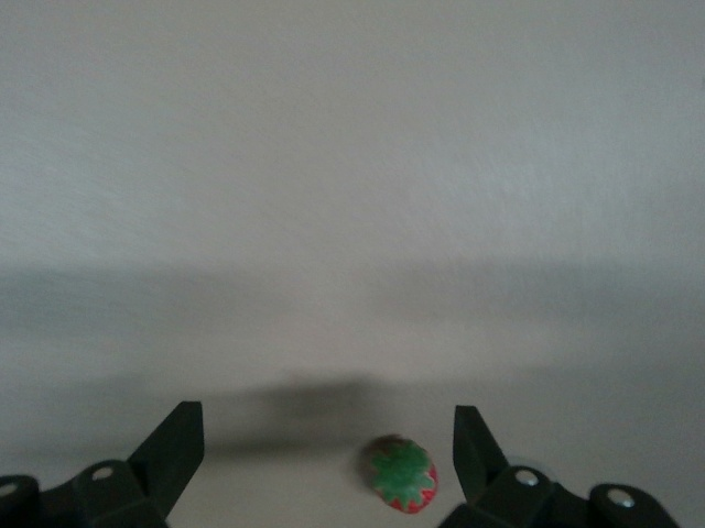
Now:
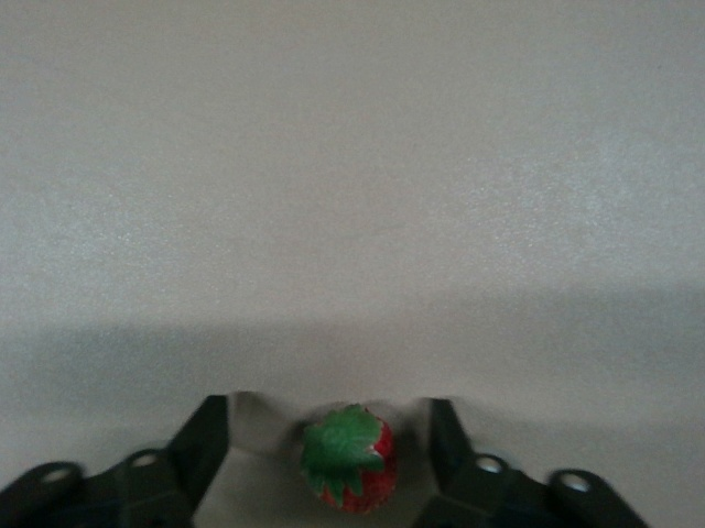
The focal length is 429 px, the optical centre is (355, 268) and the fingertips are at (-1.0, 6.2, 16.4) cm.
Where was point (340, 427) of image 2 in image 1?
[405, 460]
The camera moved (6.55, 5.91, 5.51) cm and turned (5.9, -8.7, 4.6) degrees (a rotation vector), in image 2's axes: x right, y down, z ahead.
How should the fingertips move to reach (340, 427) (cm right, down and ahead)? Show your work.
In image 1: (405, 460)
Lens distortion: small
With the camera's turn undone = (405, 460) rotated by (-5.9, 8.7, -4.6) degrees = (496, 516)
Shift in x = 496 − 340 = 156 px
Pixels from centre = 496 − 355 = 141 px
Depth = (focal length × move right − pixels from centre × move ahead) / shift = (429 × 6.55 − 141 × 5.51) / 156 = (2809.95 − 776.91) / 156 = 2033.04 / 156 = 13.0 cm
Right of the camera = (x − centre x) × depth / focal length = (340 − 355) × 13.0 / 429 = -0.5 cm
Down from the camera = (y − centre y) × depth / focal length = (427 − 268) × 13.0 / 429 = 4.8 cm
Offset = (right, down, depth) − fingertips = (-0.5, 4.8, 13.0) − (-1.0, 6.2, 16.4) = (0.5, -1.4, -3.4) cm
Would the fingertips close on that exact spot? maybe
